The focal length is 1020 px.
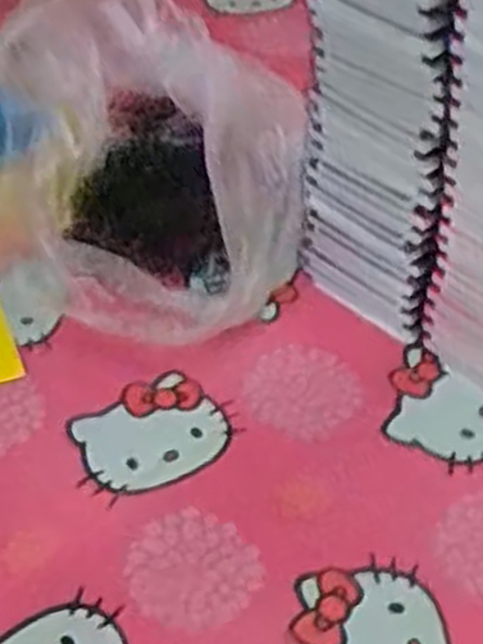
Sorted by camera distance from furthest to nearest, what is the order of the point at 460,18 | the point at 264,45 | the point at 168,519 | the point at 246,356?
1. the point at 264,45
2. the point at 246,356
3. the point at 168,519
4. the point at 460,18

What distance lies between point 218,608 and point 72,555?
0.079 metres

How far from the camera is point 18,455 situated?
564 millimetres

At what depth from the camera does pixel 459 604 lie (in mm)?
471

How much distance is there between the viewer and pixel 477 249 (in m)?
0.531

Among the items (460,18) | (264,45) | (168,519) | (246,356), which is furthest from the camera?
(264,45)

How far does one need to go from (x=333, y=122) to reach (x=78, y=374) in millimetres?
201

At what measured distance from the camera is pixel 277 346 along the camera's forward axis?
0.604m

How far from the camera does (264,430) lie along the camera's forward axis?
565 mm

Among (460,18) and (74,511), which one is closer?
(460,18)

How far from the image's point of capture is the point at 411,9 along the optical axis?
1.575 ft

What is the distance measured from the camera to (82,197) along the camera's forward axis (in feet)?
2.242

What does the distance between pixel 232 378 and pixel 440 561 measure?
16.4 cm

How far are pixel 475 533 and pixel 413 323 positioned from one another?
0.141m

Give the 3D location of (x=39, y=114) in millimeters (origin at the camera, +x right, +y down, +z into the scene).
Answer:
(-124, -128, 656)

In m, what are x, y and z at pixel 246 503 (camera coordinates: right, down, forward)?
(0.003, 0.094, 0.525)

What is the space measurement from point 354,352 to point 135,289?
0.134 meters

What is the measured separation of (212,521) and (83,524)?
0.065 metres

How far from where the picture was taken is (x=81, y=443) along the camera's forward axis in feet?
1.839

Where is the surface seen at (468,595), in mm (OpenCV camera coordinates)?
(108, 131, 474)

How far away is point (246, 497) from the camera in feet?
1.732

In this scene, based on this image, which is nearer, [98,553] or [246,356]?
[98,553]
